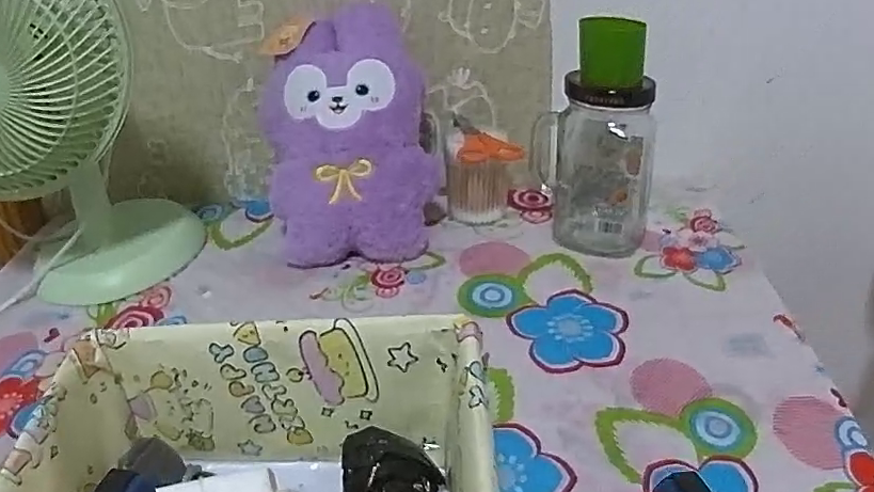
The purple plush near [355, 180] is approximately 12.1 centimetres in width.
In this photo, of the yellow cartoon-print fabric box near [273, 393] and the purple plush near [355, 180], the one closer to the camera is the yellow cartoon-print fabric box.
